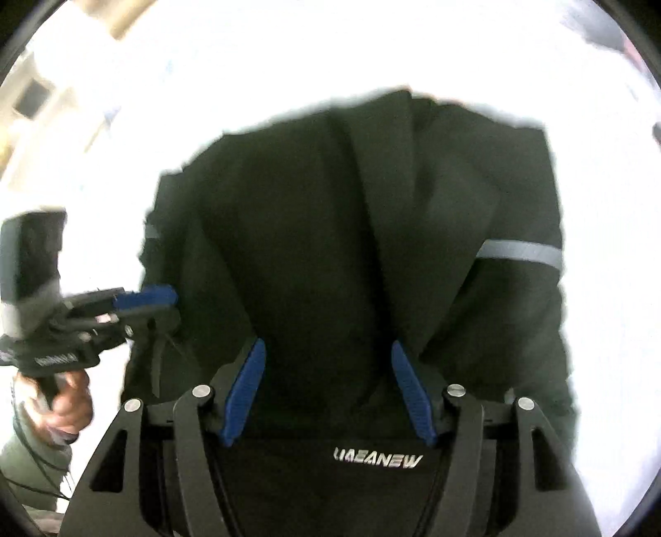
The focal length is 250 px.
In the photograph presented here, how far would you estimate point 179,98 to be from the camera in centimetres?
40.6

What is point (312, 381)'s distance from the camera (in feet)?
0.472

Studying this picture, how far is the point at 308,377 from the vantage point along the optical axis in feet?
0.475

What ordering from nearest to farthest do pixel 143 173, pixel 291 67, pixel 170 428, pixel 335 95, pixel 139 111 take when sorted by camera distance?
pixel 170 428 → pixel 335 95 → pixel 291 67 → pixel 143 173 → pixel 139 111

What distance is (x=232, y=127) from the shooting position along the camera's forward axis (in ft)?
0.989

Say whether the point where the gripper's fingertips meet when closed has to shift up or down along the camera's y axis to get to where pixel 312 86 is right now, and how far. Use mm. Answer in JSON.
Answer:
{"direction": "up", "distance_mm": 289}

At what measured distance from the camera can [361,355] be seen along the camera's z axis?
0.461 ft

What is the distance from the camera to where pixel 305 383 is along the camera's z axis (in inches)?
5.69

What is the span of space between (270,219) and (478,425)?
0.157 m

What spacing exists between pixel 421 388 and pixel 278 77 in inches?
16.96

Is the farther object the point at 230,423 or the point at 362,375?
the point at 362,375

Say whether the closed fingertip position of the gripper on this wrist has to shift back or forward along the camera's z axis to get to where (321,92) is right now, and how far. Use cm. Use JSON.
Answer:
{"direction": "forward", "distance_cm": 13.4}

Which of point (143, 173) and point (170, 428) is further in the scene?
point (143, 173)

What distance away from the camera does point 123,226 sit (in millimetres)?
351

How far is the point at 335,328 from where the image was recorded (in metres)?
0.143

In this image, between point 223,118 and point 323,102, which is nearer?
point 323,102

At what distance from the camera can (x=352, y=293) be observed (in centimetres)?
14.3

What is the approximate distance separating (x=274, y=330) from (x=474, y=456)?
13.0cm

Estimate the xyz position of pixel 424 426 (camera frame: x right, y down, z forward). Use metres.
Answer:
(0.030, 0.048, 0.068)

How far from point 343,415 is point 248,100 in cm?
41.2

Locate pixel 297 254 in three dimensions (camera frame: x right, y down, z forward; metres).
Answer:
(-0.019, -0.013, 0.154)

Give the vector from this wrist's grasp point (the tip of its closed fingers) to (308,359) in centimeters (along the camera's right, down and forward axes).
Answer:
(-1.3, 1.3, 1.6)

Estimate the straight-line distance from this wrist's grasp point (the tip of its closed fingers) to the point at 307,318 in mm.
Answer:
26

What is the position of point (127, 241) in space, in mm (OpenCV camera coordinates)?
(-341, -60, 333)

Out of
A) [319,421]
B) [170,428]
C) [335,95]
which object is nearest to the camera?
[170,428]

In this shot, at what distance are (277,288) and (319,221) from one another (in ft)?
0.159

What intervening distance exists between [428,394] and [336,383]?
76mm
